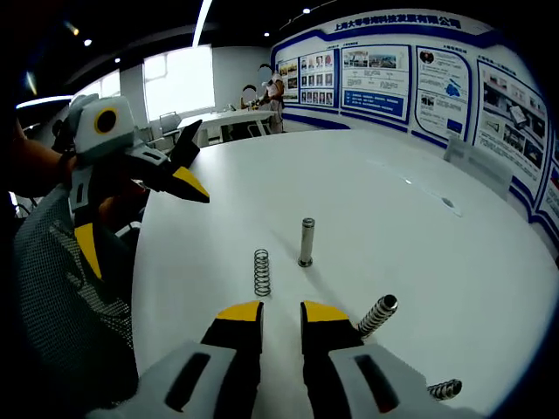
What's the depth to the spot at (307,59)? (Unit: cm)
250 cm.
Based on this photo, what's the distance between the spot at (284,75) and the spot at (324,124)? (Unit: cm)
176 cm.
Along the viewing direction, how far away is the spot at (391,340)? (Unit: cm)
12 cm.
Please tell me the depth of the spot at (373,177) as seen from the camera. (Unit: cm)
39 cm.
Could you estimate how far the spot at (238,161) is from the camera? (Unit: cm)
47 cm.
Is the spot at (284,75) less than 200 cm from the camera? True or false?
False.
